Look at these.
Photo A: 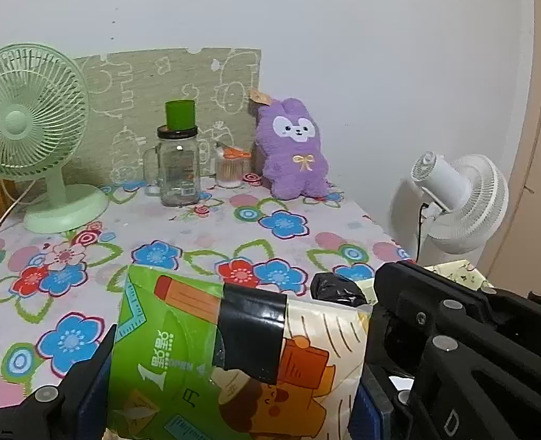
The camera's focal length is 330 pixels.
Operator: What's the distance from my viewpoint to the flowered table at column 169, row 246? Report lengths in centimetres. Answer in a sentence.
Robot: As far as I can tell, the flowered table at column 169, row 246 is 46.2 centimetres from the camera.
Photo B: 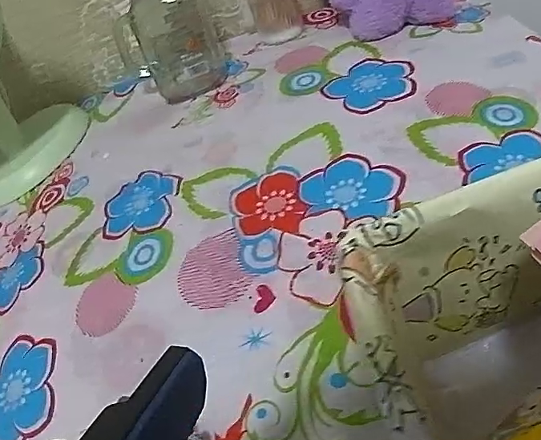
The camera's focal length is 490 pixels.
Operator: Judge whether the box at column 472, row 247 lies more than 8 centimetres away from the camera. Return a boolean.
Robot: true
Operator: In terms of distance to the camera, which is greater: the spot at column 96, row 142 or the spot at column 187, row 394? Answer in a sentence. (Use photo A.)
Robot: For the spot at column 96, row 142 versus the spot at column 187, row 394, the deeper object is the spot at column 96, row 142.
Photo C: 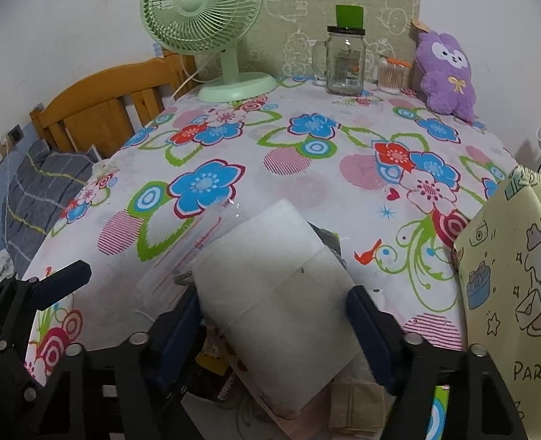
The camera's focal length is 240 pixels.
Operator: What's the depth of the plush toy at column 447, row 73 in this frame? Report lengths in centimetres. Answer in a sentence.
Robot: Measured from the camera, the plush toy at column 447, row 73 is 32.1 centimetres away.
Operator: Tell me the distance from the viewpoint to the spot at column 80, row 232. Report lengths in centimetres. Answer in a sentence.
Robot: As far as I can tell, the spot at column 80, row 232 is 22.4 centimetres from the camera.
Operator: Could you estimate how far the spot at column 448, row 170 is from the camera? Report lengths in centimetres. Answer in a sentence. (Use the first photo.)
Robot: The camera is separated from the spot at column 448, row 170 by 72.6 centimetres.
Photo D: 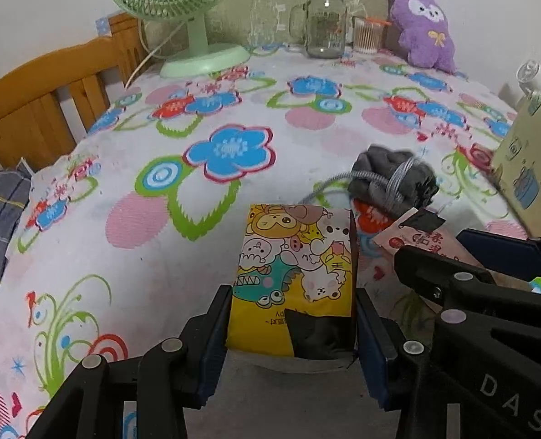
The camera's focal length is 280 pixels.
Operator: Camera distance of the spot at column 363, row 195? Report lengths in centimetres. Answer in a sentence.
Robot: The range from the camera to the spot at column 363, row 195 is 18.5 centimetres.
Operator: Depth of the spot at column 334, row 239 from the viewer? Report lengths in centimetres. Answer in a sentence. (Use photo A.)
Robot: Relative to the camera, the spot at column 334, row 239 sits at a depth of 51.9 centimetres.
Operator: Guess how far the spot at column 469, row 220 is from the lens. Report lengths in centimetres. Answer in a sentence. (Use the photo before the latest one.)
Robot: The scene depth at the spot at column 469, row 220 is 18.6 centimetres.
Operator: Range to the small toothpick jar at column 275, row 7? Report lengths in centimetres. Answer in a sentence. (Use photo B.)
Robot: The small toothpick jar at column 275, row 7 has a depth from the camera of 51.2 centimetres.
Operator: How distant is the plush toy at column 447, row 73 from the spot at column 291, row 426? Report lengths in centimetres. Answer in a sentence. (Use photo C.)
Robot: The distance from the spot at column 291, row 426 to the plush toy at column 447, row 73 is 57.2 centimetres.
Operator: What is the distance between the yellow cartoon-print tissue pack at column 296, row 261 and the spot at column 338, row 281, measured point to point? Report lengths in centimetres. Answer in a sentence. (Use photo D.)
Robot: From the yellow cartoon-print tissue pack at column 296, row 261 to the spot at column 338, row 281 it is 1.9 centimetres.
